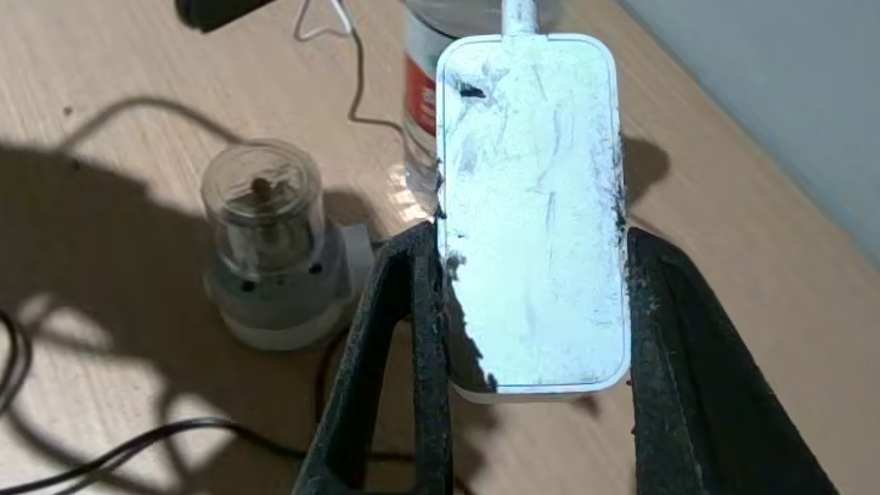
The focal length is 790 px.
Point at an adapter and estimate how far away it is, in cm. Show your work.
Pixel: (534, 215)
Opposite edges: (439, 198), (623, 189)
Size in pixels = sqrt((623 - 439)**2 + (198 - 189)**2) = 184 px
Actual size ~ 2.6 cm
Distance = focal length * actual size / size in pixels = 790 * 2.6 / 184 = 11.2 cm
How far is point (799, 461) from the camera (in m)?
0.08
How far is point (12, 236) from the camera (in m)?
0.40
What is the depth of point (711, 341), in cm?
9.2
